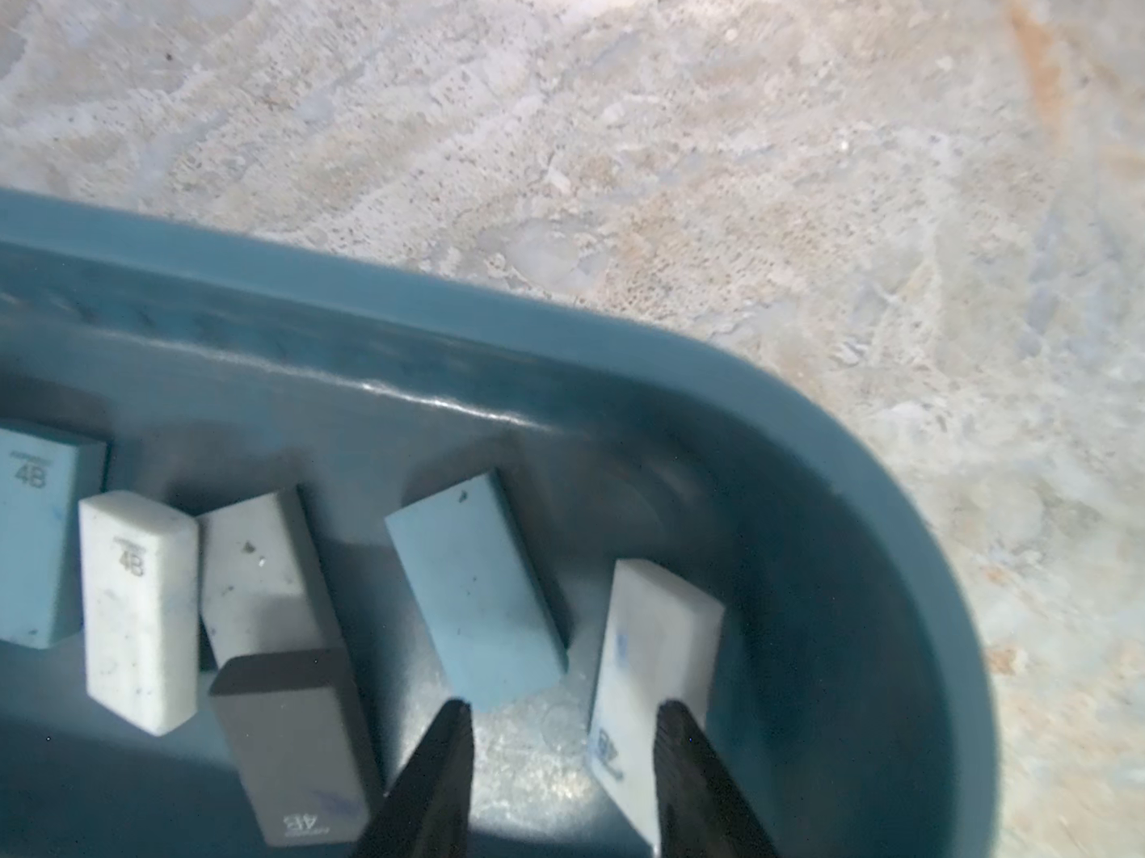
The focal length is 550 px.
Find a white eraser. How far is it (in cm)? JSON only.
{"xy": [136, 534], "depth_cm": 10.7}
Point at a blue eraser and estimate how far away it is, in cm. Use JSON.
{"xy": [34, 467], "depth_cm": 11.7}
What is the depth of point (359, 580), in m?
0.126
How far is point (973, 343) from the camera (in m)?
0.120
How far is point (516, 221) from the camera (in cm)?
12.2
